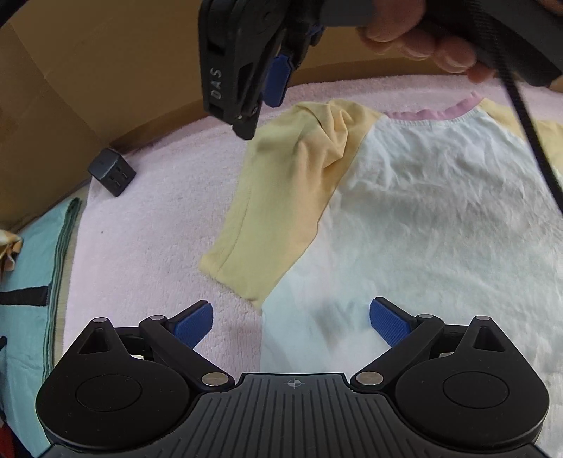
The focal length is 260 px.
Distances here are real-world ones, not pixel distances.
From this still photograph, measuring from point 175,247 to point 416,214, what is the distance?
0.192 m

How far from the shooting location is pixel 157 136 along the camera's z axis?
0.284m

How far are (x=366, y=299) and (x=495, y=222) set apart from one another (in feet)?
0.369

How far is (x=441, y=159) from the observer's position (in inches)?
7.27

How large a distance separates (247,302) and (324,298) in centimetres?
5.2

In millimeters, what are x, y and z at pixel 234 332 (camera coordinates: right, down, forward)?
(-39, 61, 165)

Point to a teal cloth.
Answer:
(27, 282)

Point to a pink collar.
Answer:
(432, 112)

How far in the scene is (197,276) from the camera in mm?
191

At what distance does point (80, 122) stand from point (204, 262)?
26.1cm

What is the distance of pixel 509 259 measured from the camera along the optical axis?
5.32 inches

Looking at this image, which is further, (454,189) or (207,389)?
(454,189)

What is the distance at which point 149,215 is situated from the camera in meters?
0.234

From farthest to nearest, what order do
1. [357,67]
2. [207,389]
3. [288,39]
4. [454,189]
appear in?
[357,67]
[454,189]
[288,39]
[207,389]

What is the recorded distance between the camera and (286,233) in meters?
0.180

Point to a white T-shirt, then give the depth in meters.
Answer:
(422,211), 0.171 meters

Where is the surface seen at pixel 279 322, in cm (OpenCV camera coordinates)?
(-0.8, 5.2, 16.2)

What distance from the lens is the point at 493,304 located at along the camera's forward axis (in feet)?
0.423

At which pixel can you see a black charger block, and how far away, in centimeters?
(112, 175), 24.7 centimeters

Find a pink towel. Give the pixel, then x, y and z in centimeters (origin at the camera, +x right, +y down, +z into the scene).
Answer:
(147, 246), at (-13.3, 0.6, 21.7)

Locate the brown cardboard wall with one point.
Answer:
(70, 88)

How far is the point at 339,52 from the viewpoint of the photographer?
0.213 metres
